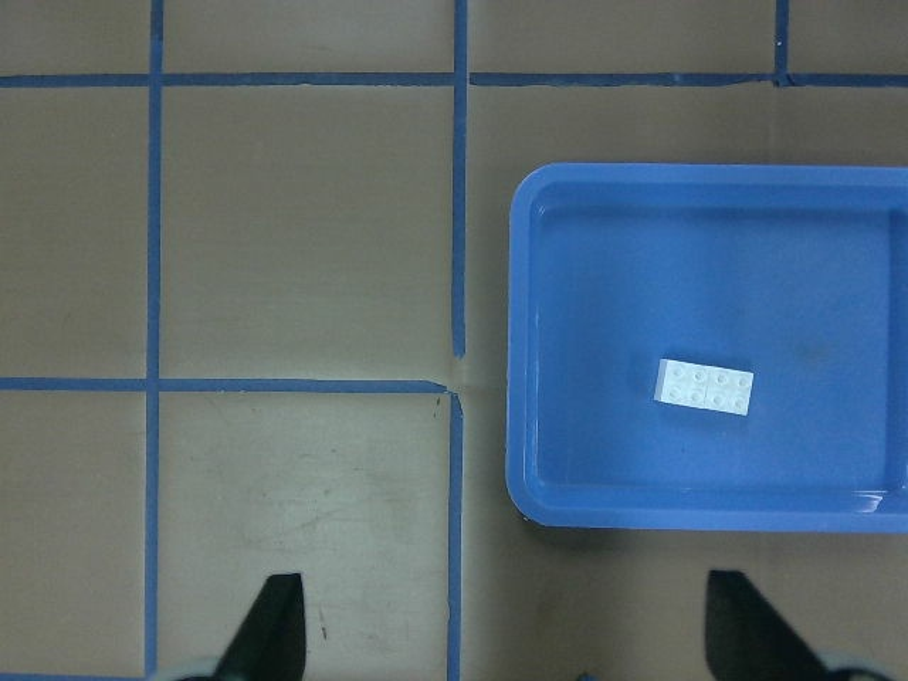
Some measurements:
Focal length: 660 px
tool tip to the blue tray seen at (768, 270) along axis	14.1 in
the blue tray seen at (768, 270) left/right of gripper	right
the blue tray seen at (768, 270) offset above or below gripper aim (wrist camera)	2.9 in up
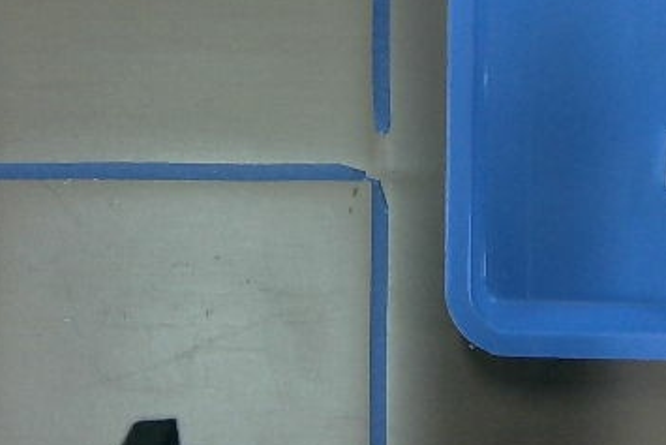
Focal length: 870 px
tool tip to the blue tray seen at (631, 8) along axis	14.1 in
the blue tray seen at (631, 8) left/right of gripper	right
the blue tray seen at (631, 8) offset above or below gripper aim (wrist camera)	3.1 in up
